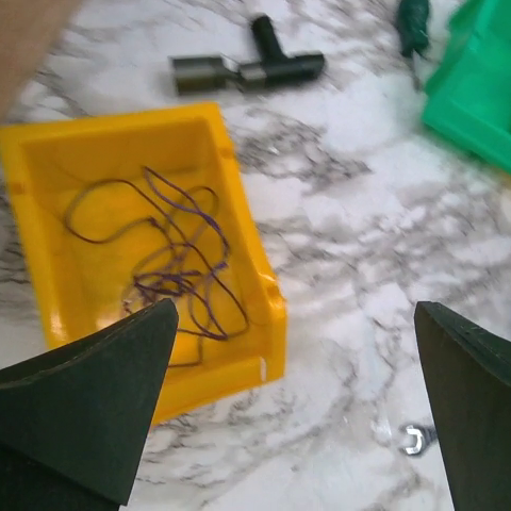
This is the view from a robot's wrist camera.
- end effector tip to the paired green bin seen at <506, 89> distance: 41.6 cm
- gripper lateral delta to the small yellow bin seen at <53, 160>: 14.7 cm to the left
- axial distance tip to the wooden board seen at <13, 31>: 22.6 cm
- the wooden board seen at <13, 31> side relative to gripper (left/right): Left
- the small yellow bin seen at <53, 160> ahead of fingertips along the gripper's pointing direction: 11.9 cm
